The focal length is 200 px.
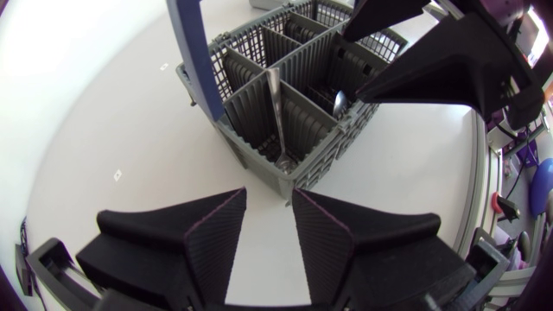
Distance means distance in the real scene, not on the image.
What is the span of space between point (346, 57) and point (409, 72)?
0.150 meters

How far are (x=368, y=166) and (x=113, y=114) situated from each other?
1.523ft

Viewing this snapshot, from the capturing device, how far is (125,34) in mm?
411

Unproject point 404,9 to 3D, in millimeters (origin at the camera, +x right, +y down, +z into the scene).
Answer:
(110, -105, 102)

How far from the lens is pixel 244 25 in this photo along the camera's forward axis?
0.192m

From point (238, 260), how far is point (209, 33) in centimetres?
43.8

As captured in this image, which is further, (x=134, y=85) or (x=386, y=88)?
(x=134, y=85)

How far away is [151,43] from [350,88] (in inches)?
19.16

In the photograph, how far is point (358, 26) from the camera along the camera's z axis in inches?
4.94

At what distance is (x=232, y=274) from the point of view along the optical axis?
186 millimetres

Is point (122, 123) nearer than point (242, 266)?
No

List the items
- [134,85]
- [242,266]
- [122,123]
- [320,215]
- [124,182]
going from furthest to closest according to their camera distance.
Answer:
1. [134,85]
2. [122,123]
3. [124,182]
4. [242,266]
5. [320,215]

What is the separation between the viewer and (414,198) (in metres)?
0.203

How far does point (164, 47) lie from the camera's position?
0.382 meters

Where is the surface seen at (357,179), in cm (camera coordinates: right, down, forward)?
(11.1, 4.8, 22.4)

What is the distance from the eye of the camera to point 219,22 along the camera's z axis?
40.0cm

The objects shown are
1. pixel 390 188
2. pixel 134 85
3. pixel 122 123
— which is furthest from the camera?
pixel 134 85

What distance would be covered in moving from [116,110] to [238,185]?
312mm

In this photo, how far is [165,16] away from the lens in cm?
47.2

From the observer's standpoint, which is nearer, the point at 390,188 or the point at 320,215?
the point at 320,215

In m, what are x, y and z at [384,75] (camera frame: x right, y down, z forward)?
(0.061, -0.035, 0.087)

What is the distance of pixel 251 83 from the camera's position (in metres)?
0.163

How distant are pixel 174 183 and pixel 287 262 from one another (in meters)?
0.176
